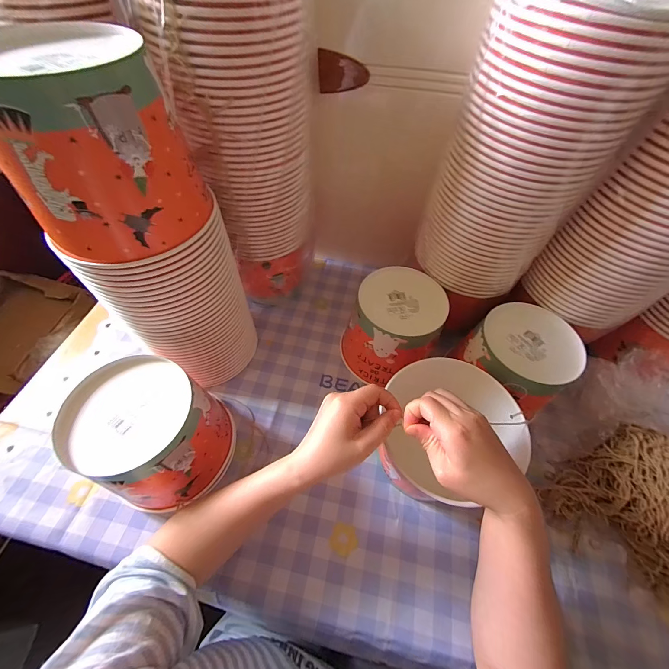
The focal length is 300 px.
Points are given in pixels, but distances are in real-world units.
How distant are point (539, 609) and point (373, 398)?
22.0cm

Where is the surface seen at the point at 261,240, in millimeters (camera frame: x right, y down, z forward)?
(-106, -136, 442)

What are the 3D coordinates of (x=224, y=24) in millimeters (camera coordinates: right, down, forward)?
(-96, -270, 266)

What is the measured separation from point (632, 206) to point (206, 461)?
1.808 feet

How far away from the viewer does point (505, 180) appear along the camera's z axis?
31.6cm

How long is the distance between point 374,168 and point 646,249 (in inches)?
32.18

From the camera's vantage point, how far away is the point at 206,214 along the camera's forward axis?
0.319m

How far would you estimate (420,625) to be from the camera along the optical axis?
347 mm

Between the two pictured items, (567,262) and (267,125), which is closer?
(267,125)

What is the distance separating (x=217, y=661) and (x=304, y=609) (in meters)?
0.101

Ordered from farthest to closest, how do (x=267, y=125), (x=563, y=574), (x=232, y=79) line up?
(x=563, y=574) > (x=267, y=125) > (x=232, y=79)

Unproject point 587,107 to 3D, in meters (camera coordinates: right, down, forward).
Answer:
(0.208, -0.186, 0.250)

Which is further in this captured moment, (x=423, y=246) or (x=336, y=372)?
(x=336, y=372)

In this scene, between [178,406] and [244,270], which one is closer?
[178,406]

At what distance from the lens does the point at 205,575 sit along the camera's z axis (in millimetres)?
318

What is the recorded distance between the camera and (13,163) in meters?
0.224

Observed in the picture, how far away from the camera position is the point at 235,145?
0.336 meters

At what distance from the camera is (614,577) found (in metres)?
0.383

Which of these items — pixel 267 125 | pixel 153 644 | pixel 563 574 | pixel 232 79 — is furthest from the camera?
pixel 563 574

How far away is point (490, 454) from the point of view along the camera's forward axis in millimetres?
251

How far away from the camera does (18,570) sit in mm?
972

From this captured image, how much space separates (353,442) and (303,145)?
0.356m
